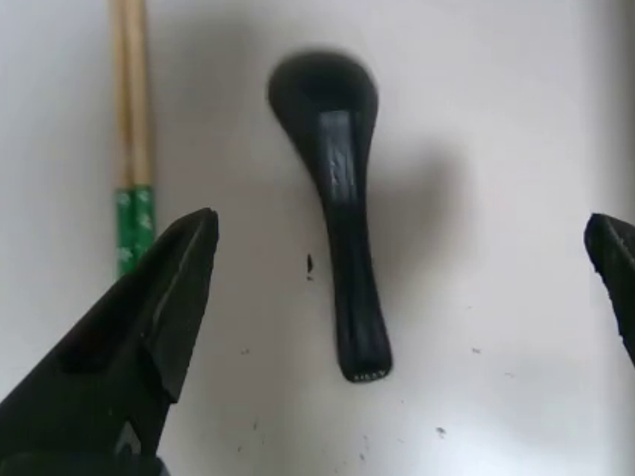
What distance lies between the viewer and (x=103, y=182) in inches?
8.66

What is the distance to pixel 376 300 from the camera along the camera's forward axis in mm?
211

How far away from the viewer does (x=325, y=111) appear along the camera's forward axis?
0.22 m

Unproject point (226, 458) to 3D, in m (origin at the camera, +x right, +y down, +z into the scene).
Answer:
(-0.036, 0.088, 0.201)

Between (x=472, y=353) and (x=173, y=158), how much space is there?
0.16 m

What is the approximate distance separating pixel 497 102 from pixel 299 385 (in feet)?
0.53

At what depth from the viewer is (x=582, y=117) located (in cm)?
23.5

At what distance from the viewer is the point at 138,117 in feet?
0.73

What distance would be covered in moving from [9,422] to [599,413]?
0.718 feet

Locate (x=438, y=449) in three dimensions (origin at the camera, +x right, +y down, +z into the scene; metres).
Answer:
(0.051, 0.088, 0.202)

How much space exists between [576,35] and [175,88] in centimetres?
20.2

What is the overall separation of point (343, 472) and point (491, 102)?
0.18 meters

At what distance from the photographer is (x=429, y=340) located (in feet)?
0.69

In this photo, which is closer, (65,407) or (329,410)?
(65,407)

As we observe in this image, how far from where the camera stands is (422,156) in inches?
8.99

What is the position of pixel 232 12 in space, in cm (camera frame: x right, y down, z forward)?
(-3.9, -10.7, 24.0)

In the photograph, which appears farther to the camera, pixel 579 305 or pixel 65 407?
pixel 579 305

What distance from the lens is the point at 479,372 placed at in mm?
209

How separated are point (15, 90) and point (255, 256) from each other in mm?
124

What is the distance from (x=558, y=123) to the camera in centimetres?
23.5
